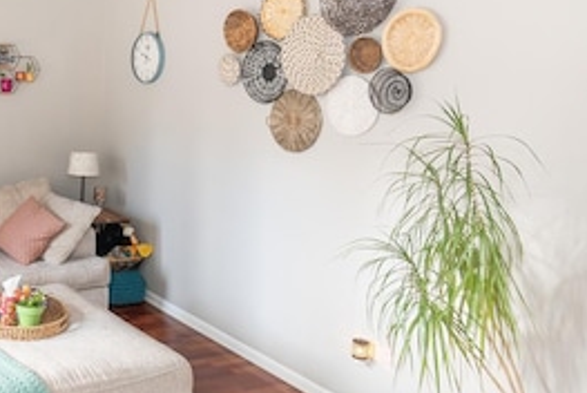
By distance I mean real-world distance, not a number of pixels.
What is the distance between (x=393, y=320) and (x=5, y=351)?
70.6 inches

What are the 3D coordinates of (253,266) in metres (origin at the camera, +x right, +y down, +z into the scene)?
(-0.24, 0.41, 5.49)

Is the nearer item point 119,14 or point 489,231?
point 489,231

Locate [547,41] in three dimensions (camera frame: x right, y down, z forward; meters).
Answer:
(0.93, -0.56, 3.79)

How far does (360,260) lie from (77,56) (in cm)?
329

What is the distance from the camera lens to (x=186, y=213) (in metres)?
6.14

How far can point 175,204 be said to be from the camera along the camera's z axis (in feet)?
20.5

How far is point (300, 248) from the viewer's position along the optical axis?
5.09 metres

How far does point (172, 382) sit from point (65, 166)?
335 centimetres

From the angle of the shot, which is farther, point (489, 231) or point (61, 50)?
point (61, 50)

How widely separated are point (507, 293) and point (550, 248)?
228 mm

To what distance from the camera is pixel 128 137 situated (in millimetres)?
6767

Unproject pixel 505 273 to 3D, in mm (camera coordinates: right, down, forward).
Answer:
(788, 300, 3716)

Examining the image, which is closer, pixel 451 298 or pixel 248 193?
pixel 451 298

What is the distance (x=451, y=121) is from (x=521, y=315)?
84 cm

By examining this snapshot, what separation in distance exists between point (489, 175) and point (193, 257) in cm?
257

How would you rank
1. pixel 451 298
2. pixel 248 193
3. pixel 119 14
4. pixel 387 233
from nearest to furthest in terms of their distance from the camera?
pixel 451 298
pixel 387 233
pixel 248 193
pixel 119 14

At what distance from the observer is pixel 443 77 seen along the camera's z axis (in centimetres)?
421

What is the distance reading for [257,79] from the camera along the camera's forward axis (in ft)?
17.4

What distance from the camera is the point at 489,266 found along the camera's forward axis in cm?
356

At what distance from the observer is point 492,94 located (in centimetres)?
400

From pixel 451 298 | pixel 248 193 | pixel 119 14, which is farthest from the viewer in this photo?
pixel 119 14

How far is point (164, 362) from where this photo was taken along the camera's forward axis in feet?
13.5
